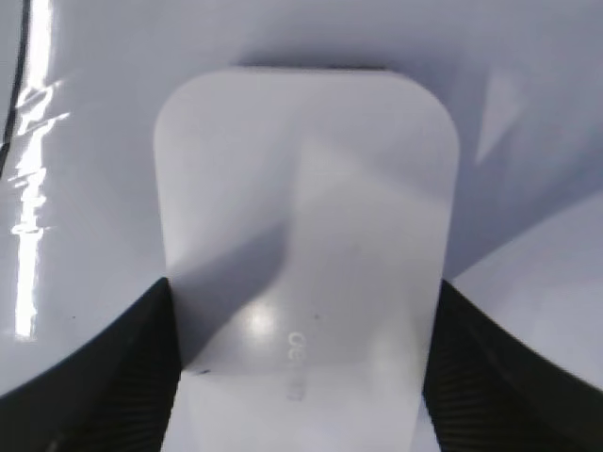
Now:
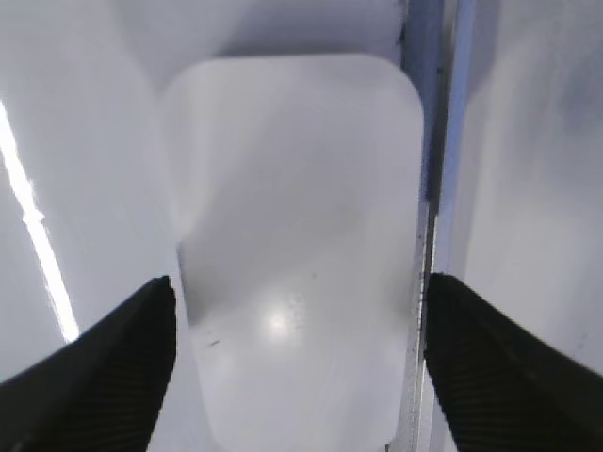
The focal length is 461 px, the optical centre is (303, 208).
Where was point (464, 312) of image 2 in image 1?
on the gripper
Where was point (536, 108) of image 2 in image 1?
out of view
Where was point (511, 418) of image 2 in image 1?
on the gripper
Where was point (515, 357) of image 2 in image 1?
on the gripper
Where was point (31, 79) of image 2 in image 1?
out of view
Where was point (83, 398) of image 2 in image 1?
on the gripper
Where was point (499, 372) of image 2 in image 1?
on the gripper
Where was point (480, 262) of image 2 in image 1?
out of view
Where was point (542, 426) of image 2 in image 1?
on the gripper
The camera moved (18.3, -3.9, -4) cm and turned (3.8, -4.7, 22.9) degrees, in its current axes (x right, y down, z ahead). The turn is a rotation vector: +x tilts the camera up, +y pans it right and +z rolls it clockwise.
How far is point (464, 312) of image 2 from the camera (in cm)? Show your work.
Same point in image 1: it moves with the camera, so can't triangulate
Depth ~ 9.7 cm
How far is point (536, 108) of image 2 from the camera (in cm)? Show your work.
Same point in image 1: out of view, so can't triangulate
Depth ~ 14.2 cm
